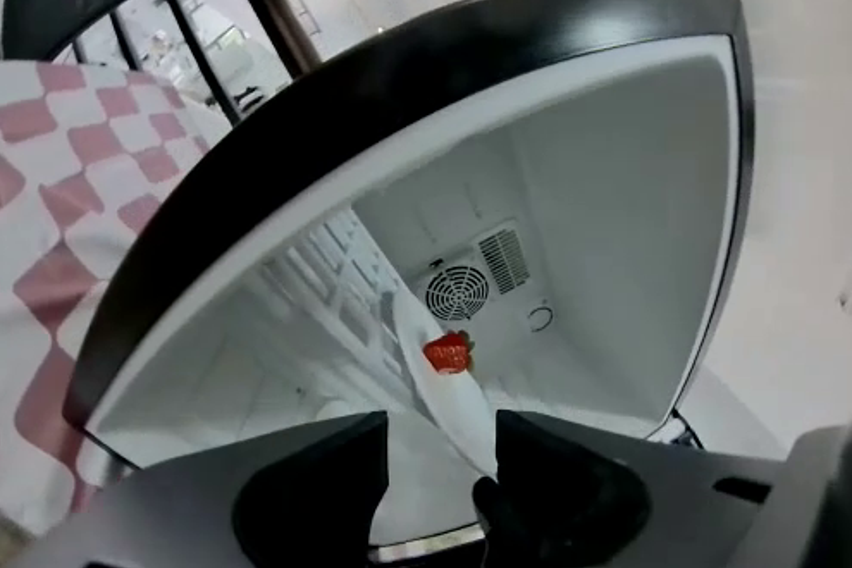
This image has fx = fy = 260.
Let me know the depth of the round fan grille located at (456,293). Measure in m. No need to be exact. It's roughly 0.31 meters from the lens.
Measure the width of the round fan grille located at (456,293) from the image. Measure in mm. 77 millimeters
